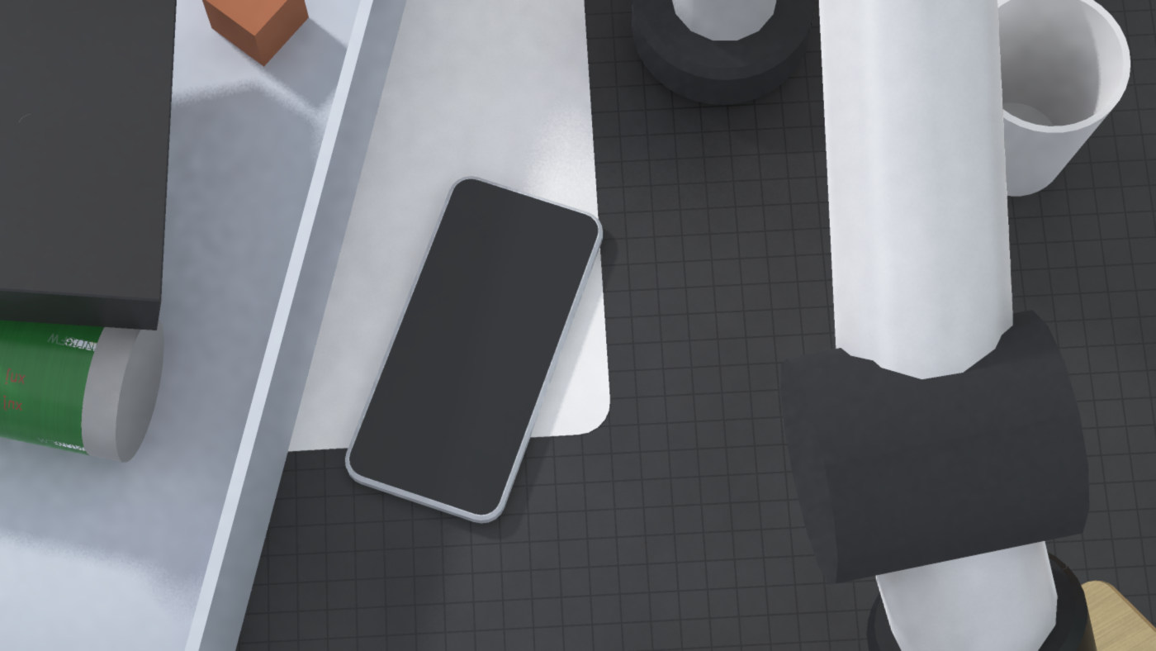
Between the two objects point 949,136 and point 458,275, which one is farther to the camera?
point 458,275

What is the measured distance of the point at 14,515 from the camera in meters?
1.05

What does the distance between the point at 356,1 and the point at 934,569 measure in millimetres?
560

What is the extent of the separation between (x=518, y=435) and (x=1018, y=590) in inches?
16.26

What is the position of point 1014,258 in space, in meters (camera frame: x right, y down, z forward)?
(0.199, -0.030, 1.087)

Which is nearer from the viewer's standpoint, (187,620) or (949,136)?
(949,136)

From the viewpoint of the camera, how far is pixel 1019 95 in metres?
1.10

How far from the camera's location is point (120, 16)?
1.04 meters

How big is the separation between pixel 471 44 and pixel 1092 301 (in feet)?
1.02

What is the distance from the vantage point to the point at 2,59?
101.7cm

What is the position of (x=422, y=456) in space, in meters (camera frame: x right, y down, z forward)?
(-0.068, 0.058, 1.049)

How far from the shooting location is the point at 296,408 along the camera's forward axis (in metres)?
1.06

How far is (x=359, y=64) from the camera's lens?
1.05 metres

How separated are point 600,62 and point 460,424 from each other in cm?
19.1

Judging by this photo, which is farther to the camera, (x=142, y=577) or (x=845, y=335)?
(x=142, y=577)

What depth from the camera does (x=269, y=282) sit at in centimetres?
108.2

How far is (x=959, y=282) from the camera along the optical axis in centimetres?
63.5
